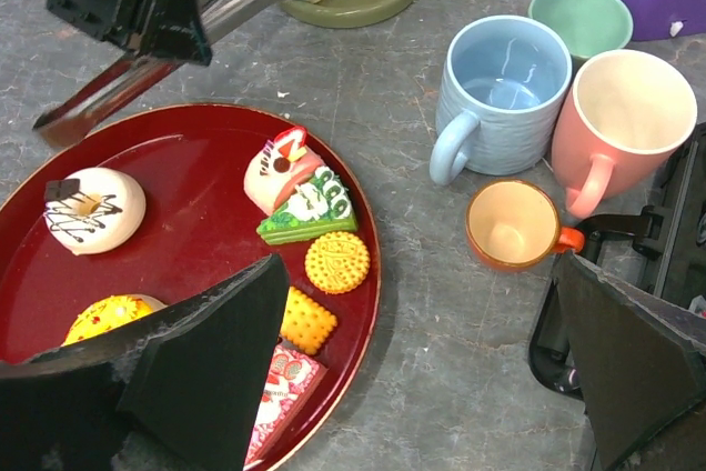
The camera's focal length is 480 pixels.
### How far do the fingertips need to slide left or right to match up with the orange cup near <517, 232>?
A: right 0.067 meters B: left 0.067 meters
A

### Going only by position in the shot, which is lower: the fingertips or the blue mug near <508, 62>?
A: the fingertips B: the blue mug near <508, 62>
A

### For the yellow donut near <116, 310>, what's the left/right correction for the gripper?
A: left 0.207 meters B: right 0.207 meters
A

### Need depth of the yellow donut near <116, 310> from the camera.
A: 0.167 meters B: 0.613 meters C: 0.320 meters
C

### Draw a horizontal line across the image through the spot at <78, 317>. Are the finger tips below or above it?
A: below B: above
B

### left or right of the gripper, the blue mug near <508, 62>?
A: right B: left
A

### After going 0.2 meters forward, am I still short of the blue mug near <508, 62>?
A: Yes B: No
A

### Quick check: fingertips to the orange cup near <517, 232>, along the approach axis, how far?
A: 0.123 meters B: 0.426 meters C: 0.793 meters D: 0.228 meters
A

